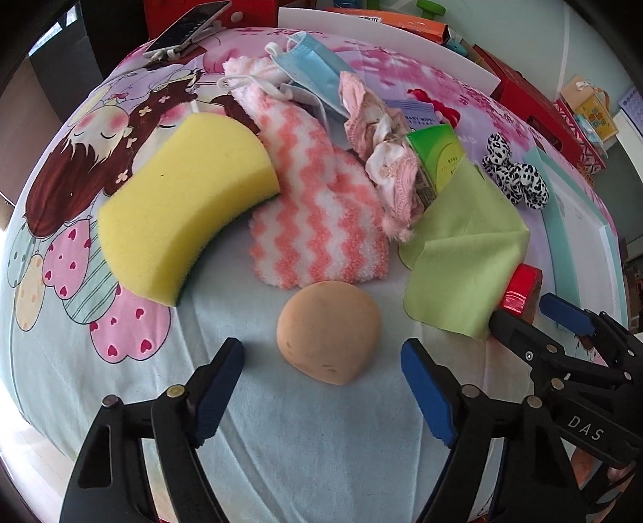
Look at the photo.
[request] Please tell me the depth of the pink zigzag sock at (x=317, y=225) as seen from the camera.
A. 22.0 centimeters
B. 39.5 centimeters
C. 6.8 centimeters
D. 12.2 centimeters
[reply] D
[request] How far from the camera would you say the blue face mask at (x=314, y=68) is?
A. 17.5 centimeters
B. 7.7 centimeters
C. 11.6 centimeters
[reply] C
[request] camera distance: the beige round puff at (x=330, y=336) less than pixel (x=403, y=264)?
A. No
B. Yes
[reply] B
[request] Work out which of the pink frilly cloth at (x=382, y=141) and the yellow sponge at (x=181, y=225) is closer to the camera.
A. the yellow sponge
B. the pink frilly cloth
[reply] A
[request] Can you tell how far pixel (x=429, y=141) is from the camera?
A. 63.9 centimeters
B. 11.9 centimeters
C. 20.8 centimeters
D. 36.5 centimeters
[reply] B
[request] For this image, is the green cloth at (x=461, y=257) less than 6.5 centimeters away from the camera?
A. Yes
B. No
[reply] B
